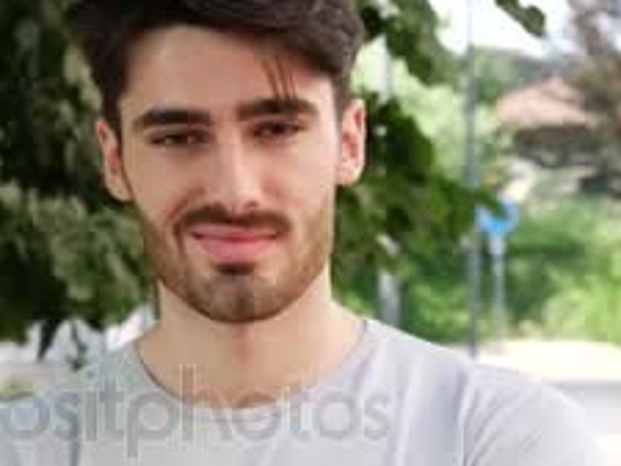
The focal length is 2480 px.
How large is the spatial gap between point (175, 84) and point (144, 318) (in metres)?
5.25

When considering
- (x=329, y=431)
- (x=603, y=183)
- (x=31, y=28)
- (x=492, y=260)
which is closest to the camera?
(x=329, y=431)

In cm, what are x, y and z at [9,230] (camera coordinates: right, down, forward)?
(-73, -1, 599)

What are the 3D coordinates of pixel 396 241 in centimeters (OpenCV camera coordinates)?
(23, 2, 678)

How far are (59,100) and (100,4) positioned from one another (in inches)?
146

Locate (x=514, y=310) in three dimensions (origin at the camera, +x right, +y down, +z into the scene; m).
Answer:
(4.32, 1.64, 53.07)

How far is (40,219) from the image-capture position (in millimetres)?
5929

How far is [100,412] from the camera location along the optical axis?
2.34 metres

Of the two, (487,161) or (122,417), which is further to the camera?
(487,161)

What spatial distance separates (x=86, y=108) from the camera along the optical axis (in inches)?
235

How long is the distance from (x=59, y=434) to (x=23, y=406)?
63 millimetres

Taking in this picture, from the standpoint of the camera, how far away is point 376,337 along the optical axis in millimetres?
2361

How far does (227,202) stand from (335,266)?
14.2ft

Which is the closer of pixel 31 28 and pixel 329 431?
pixel 329 431

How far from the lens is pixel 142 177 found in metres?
2.30

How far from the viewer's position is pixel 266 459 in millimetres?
2243

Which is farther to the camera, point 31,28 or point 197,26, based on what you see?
point 31,28

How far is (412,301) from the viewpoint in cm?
5108

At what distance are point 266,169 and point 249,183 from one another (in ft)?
0.08

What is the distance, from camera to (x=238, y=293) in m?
2.27

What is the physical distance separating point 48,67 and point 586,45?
61983 mm

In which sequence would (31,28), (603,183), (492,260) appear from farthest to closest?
(603,183)
(492,260)
(31,28)

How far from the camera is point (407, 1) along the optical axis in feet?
19.8
